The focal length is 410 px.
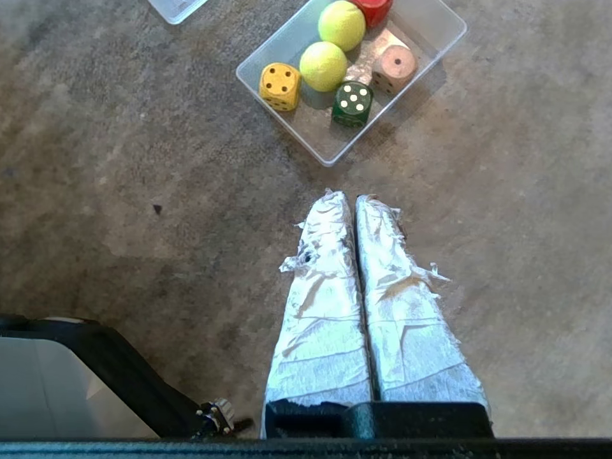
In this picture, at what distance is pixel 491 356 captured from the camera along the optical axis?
582 millimetres

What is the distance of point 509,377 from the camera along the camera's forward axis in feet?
1.903

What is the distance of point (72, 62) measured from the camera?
2.057 feet

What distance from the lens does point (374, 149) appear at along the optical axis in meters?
0.606

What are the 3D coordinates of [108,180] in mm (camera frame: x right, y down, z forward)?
(-293, -73, 611)

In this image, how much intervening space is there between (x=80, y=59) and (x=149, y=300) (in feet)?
1.250

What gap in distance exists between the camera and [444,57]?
0.616 meters

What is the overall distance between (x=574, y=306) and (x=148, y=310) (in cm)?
62.1

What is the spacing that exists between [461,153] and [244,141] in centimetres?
32.4

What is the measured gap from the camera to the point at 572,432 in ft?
1.887

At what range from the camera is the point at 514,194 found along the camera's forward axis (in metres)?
0.598

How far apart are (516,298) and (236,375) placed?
42.1 cm

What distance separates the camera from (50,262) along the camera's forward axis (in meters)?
0.604

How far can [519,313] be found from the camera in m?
0.586

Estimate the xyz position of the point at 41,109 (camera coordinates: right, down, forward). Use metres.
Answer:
(-0.399, -0.180, 0.623)

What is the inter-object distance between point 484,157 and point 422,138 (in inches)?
3.80

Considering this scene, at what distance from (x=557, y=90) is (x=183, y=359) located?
26.98 inches

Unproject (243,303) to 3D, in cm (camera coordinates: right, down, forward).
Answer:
(-9.0, 10.6, 59.2)
